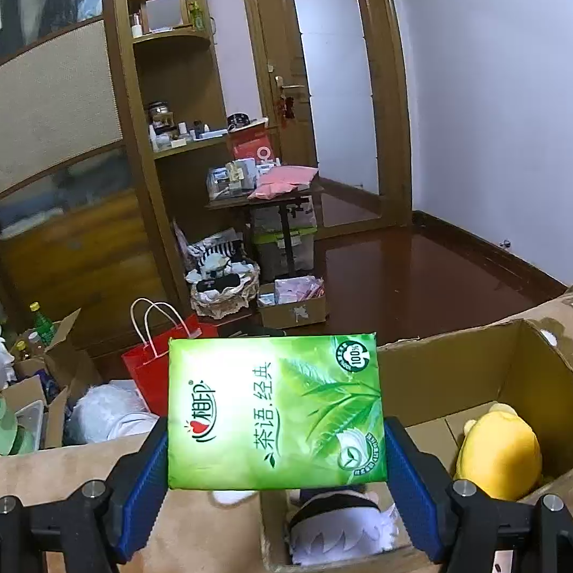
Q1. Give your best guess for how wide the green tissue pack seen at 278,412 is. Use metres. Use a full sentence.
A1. To grasp the green tissue pack seen at 278,412, the gripper must open about 0.048 metres.

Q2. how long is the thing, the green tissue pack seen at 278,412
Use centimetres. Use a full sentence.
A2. The overall length of the green tissue pack seen at 278,412 works out to 6.8 centimetres.

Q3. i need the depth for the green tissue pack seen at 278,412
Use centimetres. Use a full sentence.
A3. The estimated depth of the green tissue pack seen at 278,412 from the camera is 9.9 centimetres.

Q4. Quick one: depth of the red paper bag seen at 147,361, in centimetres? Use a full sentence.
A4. The camera sees the red paper bag seen at 147,361 at a depth of 72.9 centimetres.

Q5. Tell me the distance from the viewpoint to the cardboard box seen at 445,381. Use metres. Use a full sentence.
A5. The z-distance from the camera to the cardboard box seen at 445,381 is 0.260 metres.

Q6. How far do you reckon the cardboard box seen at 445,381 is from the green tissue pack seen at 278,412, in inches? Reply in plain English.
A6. Straight-line distance, the cardboard box seen at 445,381 to the green tissue pack seen at 278,412: 8.5 inches.

